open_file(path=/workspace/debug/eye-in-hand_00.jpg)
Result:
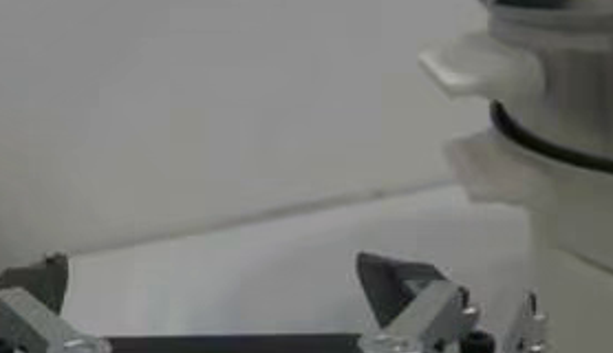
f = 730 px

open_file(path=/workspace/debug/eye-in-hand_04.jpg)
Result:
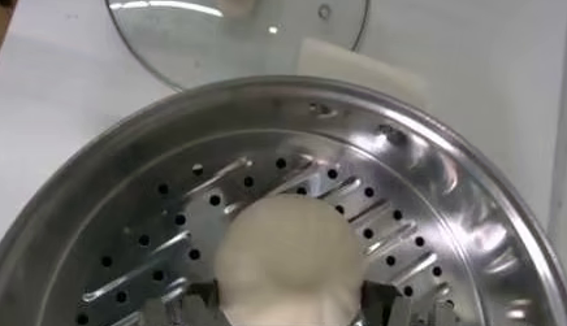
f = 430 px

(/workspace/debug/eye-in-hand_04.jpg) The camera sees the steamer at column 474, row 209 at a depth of 23.9 cm.
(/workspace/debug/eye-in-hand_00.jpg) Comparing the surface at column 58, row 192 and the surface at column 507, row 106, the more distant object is the surface at column 58, row 192.
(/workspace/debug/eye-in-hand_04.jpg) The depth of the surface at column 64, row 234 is 22.7 cm.
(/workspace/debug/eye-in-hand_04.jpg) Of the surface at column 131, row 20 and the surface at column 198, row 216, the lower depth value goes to the surface at column 198, row 216.
